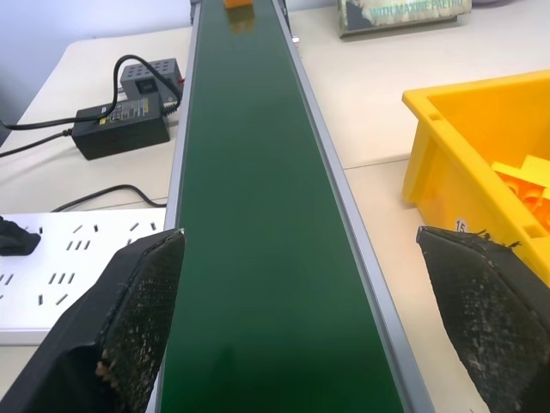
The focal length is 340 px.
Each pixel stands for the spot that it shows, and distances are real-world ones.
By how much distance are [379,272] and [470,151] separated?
0.084 m

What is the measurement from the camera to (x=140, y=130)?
1.102 feet

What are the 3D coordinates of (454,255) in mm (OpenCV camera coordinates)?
(44, 11, 82)

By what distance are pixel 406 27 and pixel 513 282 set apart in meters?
0.507

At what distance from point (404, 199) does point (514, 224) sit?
0.110m

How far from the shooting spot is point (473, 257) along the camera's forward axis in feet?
0.245

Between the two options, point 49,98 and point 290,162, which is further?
point 49,98

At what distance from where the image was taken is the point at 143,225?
237 mm

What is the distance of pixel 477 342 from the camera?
7.4 centimetres

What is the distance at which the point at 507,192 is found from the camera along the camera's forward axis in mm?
148

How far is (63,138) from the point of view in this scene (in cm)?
37.8

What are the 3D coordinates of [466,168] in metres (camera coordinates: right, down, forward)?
(0.093, -0.019, 0.163)

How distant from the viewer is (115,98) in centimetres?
33.2

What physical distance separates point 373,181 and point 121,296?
23.7 centimetres

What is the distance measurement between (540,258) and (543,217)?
0.104 metres

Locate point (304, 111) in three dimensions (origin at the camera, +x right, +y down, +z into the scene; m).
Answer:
(0.020, -0.065, 0.227)

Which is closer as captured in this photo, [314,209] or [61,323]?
[61,323]

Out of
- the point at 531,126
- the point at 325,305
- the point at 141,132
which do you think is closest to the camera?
the point at 325,305

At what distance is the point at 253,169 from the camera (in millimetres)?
191

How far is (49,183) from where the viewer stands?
32.6 cm

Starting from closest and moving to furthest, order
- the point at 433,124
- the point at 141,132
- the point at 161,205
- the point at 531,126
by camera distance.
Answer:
1. the point at 433,124
2. the point at 531,126
3. the point at 161,205
4. the point at 141,132

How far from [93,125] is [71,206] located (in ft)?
0.284

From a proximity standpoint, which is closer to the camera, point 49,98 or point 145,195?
point 145,195
